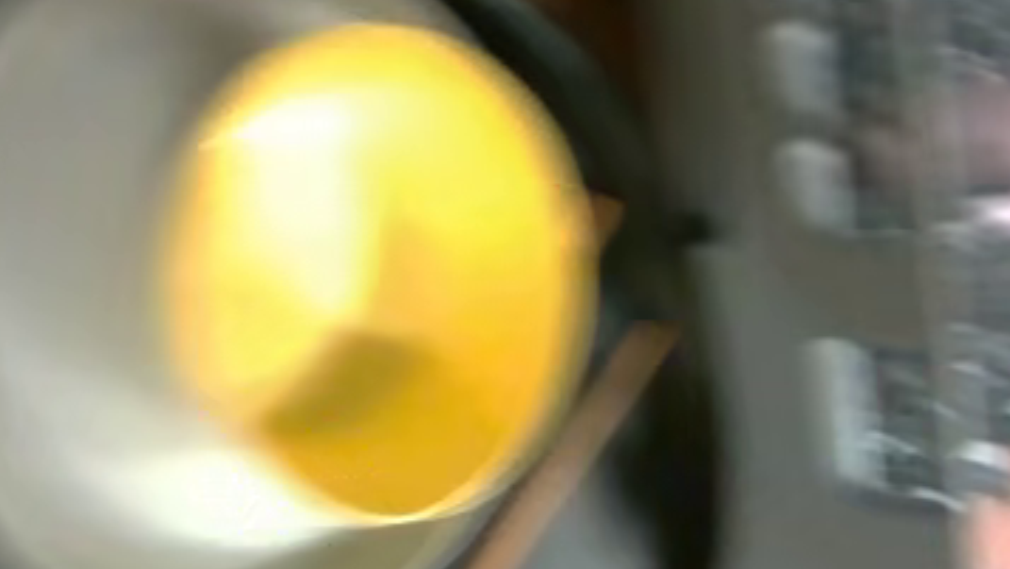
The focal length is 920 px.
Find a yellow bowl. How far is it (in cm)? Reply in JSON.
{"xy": [374, 261], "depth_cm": 27.5}
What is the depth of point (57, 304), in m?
0.225
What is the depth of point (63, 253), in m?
0.226
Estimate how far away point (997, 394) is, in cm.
43.7
